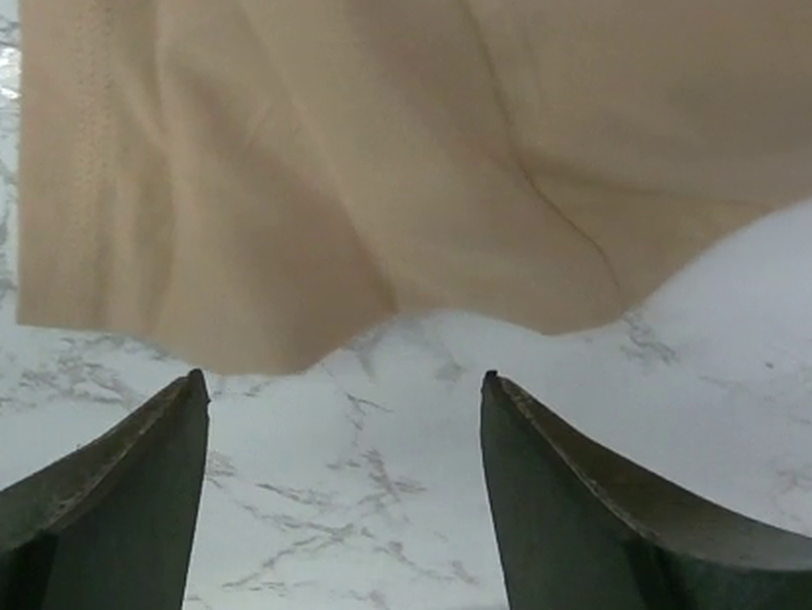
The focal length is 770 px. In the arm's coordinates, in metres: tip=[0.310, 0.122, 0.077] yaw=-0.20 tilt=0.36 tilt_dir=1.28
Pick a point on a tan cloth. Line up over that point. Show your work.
Tan cloth: at (361, 71)
Going straight down, the gripper lands at: (334, 251)
Offset right in the picture ~ 0.007 m
Offset up in the picture ~ 0.048 m
Picture right, in the arm's axes = (cos(yaw), sin(yaw)) = (cos(-0.20), sin(-0.20)) = (0.980, -0.199)
Picture up, in the arm's axes = (-sin(yaw), cos(yaw)) = (0.199, 0.980)
Move = offset right * picture right + offset up * picture up = 0.007 * (0.980, -0.199) + 0.048 * (0.199, 0.980) = (0.016, 0.046) m
Goal = tip + move = (0.310, 0.122) + (0.016, 0.046) = (0.326, 0.168) m
Length of the move = sqrt(0.016**2 + 0.046**2) = 0.049 m
Lined up to begin with (within 0.02 m)? 0.049 >= 0.02, so no
